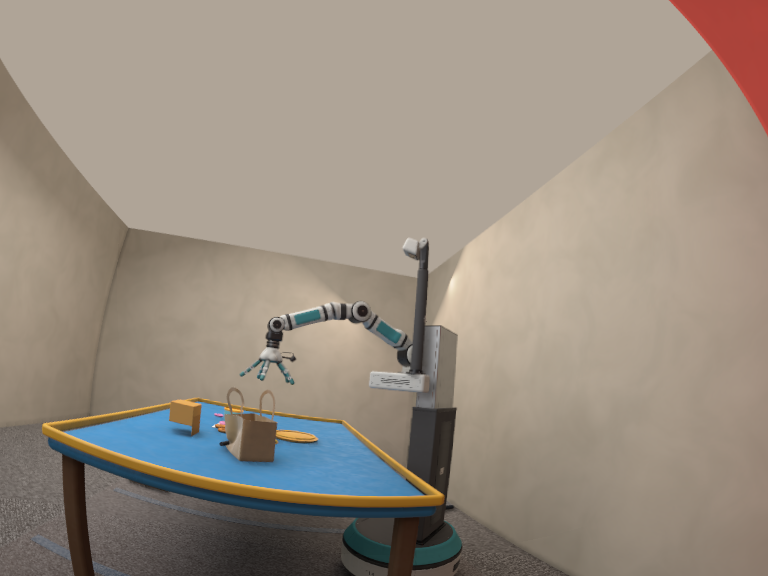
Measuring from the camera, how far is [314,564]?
129.4 cm

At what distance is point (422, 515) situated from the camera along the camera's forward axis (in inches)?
29.11

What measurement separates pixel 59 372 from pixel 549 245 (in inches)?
175.59

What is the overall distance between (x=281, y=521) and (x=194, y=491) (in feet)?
5.125

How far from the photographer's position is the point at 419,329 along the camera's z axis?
1.505 metres

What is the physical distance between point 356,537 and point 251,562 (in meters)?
0.552

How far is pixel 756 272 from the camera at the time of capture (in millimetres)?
683

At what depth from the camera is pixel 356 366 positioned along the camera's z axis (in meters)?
3.809

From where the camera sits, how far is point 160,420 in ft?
3.820

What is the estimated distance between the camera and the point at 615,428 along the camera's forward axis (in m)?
1.234

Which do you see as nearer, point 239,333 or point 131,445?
point 131,445

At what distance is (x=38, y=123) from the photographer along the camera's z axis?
1420 millimetres

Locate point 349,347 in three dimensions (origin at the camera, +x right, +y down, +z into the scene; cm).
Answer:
(-39.6, 68.3, 384.5)

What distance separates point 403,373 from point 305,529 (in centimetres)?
128.2

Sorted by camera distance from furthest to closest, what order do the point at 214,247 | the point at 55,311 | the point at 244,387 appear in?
the point at 214,247 → the point at 244,387 → the point at 55,311

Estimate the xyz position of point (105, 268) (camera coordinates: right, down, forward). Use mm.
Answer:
(-3255, -228, 3034)

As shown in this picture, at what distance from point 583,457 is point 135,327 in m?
4.329

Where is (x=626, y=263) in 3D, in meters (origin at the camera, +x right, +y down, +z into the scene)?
(1.184, -0.120, 1.364)

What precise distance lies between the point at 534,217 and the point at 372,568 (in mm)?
2304

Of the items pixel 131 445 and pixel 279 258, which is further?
pixel 279 258

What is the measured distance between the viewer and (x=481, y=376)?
8.315 feet

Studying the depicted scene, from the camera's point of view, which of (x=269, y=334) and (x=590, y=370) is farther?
(x=590, y=370)

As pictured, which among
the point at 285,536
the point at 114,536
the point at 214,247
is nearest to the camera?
the point at 114,536
